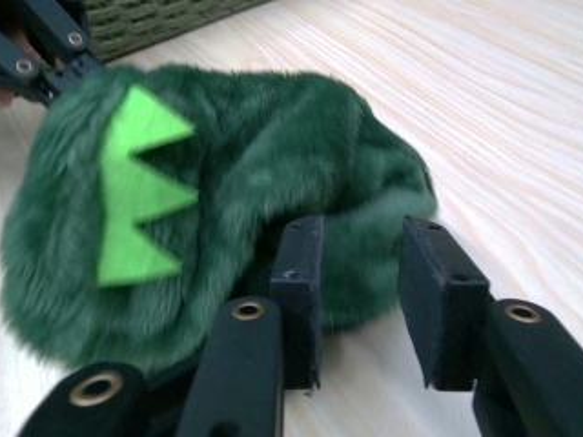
[request] In this photo, does pixel (106, 161) lie less than 10 inches from the point the shot was taken from? Return a boolean.
[reply] true
[request] Please determine how far apart pixel (66, 113) and pixel (223, 24) are.
[reply] about 10.0 inches
[request] Which of pixel (540, 241) or pixel (77, 135) is the shorter distance from the camera?
[reply] pixel (77, 135)
[request] Does the camera see pixel (66, 113) from a shorter distance than pixel (414, 303)? Return a boolean.
[reply] false
[request] I need to know which is nearer the camera, pixel (250, 172) or pixel (223, 24).
[reply] pixel (250, 172)
[request] How much is the distance from pixel (540, 241) to pixel (250, 172)?
[reply] about 5.8 inches
